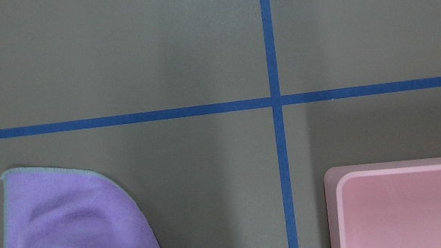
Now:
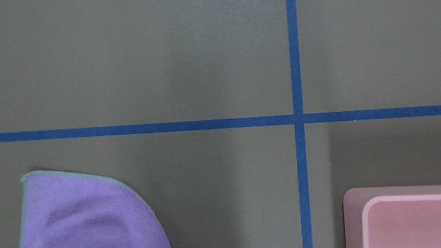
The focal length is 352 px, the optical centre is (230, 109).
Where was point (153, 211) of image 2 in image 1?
[135, 202]
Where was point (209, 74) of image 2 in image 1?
[184, 60]
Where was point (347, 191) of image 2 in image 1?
[327, 171]
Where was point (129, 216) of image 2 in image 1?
[111, 208]
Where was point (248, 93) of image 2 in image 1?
[224, 78]
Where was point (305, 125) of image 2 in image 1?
[283, 107]
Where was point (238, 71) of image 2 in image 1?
[212, 56]
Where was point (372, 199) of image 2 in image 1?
[345, 175]
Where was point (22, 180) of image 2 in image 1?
[1, 178]
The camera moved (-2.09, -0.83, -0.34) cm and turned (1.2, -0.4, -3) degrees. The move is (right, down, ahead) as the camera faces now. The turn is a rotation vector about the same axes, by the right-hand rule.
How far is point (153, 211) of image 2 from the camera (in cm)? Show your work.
In image 1: (135, 202)
Lens distortion: small
With the camera's turn undone = (135, 202) rotated by (-1.2, 0.4, 3) degrees = (132, 205)
Disparity in x = 132 − 153 = -21 px
Pixels from centre = 132 − 230 = -98 px
Depth = (focal length × move right − pixels from centre × move ahead) ÷ disparity = (352 × (-2.09) − (-98) × (-0.34)) ÷ (-21) = (-735.68 − 33.32) ÷ (-21) = -769 ÷ (-21) = 36.6 cm
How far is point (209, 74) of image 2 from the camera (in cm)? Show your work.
In image 1: (184, 60)
Lens distortion: small
With the camera's turn undone = (184, 60) rotated by (-1.2, 0.4, 3) degrees = (189, 65)
Disparity in x = 189 − 209 = -20 px
Pixels from centre = 189 − 230 = -41 px
Depth = (focal length × move right − pixels from centre × move ahead) ÷ disparity = (352 × (-2.09) − (-41) × (-0.34)) ÷ (-20) = (-735.68 − 13.94) ÷ (-20) = -749.62 ÷ (-20) = 37.5 cm
